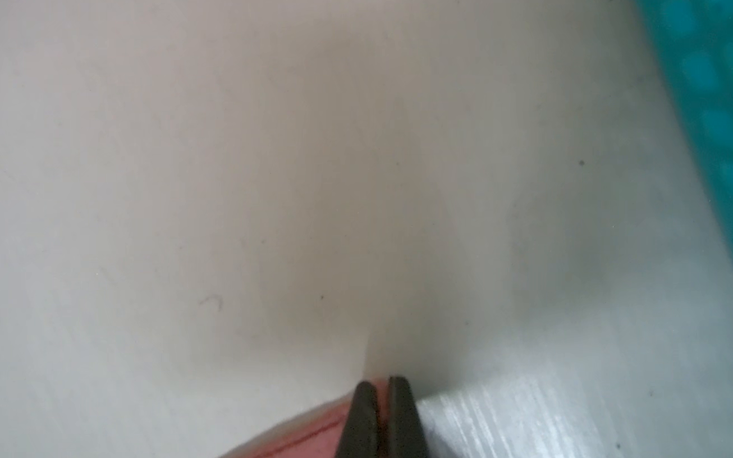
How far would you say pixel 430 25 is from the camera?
0.289ft

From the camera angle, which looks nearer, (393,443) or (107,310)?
(393,443)

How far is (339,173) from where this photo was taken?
0.096 meters

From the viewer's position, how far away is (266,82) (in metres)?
0.094

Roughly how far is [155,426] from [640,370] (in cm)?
12.9

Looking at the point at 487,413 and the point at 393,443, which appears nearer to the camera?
the point at 393,443

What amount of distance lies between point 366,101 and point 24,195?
0.312ft

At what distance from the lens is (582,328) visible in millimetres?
97

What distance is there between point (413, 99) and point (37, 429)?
0.133 metres

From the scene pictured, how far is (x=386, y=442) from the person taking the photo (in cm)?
8.3

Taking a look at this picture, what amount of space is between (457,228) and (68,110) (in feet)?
0.348

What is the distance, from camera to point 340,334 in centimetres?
10.3

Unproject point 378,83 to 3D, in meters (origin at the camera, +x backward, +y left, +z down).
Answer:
(-0.092, -0.003, -0.034)

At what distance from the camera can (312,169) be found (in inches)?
3.80

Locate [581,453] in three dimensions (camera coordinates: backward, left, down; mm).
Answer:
(-102, -56, 54)

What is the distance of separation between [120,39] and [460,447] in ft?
0.439

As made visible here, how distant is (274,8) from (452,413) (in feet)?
0.356

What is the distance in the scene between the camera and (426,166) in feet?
0.308

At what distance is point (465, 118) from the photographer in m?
0.091

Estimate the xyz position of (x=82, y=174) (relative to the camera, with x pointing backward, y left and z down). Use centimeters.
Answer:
(-10.2, 7.5, -1.4)
